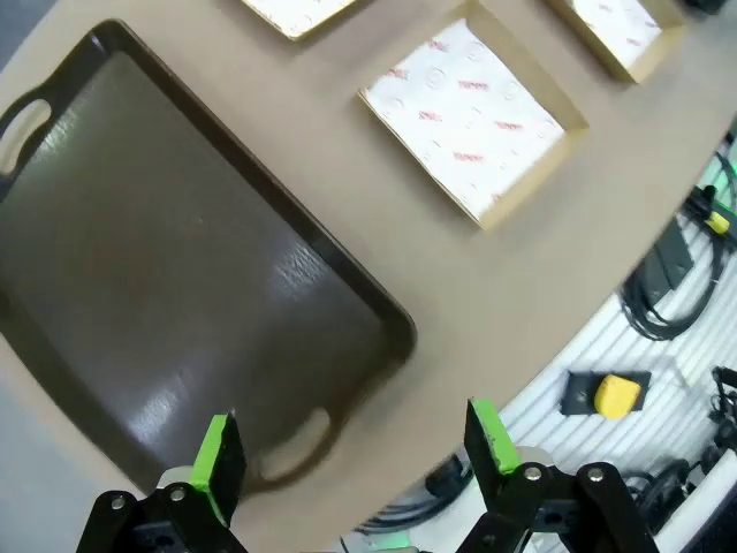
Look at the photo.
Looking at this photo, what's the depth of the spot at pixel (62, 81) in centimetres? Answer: 27.1 cm
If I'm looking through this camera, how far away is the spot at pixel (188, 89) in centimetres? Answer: 27.5 cm
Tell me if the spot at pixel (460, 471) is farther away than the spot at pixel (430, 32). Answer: yes
